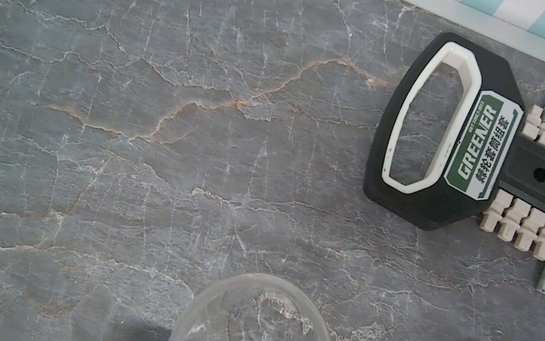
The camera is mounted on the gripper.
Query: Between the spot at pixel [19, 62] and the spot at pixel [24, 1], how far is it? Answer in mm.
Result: 51
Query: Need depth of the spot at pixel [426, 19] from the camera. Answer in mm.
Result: 275
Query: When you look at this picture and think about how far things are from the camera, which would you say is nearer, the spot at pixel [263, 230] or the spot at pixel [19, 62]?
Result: spot at pixel [263, 230]
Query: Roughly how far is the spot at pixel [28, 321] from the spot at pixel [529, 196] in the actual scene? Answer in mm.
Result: 325
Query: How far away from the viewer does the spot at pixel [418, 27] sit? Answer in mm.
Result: 273
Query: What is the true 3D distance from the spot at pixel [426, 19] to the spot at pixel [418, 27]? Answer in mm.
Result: 10
